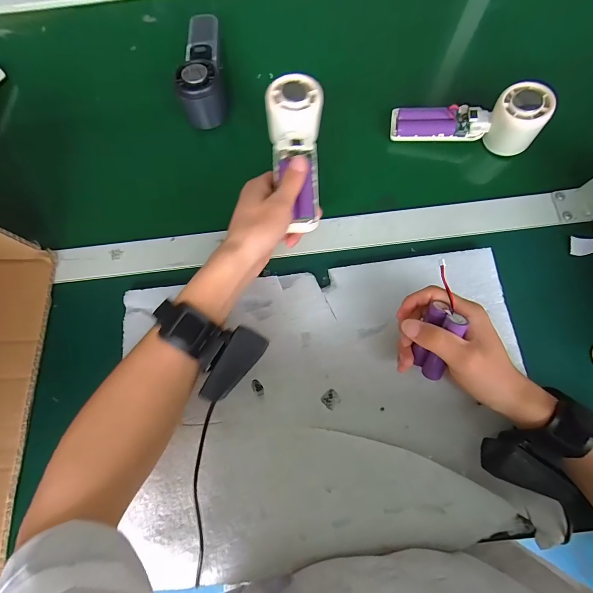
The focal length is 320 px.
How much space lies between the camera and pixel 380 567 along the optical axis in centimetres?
25.6

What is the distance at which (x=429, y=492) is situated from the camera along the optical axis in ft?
0.927

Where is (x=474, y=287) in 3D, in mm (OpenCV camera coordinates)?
(188, -9, 342)

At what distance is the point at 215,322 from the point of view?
0.284 meters

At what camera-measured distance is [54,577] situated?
177 mm

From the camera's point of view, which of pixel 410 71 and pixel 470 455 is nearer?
pixel 470 455

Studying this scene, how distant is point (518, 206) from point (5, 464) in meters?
0.613

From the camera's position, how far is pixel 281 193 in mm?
305

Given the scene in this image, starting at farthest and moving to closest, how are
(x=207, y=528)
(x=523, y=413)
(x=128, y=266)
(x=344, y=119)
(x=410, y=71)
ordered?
(x=410, y=71), (x=344, y=119), (x=128, y=266), (x=207, y=528), (x=523, y=413)

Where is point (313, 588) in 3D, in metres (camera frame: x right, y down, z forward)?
(0.014, 0.229, 0.254)

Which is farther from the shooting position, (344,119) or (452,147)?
(344,119)

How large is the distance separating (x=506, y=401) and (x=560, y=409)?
44 millimetres

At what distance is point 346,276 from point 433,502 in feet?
0.736

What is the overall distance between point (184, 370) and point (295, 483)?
0.493 ft

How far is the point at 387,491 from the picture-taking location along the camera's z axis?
287 millimetres

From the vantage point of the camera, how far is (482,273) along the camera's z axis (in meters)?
0.343

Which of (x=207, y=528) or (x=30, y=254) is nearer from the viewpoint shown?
(x=207, y=528)

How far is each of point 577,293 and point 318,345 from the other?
282mm

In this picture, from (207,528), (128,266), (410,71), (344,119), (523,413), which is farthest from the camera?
(410,71)

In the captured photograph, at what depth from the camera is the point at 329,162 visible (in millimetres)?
466

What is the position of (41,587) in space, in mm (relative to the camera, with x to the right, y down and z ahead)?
(-137, 156, 173)

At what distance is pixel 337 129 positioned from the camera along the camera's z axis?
1.491 ft

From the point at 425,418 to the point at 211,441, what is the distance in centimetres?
21.1
